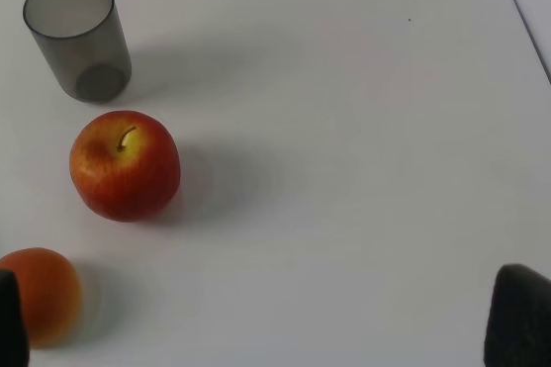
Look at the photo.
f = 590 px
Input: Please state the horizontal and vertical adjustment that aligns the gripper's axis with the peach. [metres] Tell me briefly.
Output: About 0.127 metres left and 0.170 metres down.
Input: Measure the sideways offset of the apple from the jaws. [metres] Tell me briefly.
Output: Just about 0.078 metres left.
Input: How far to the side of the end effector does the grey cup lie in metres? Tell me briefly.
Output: Probably 0.117 metres left.
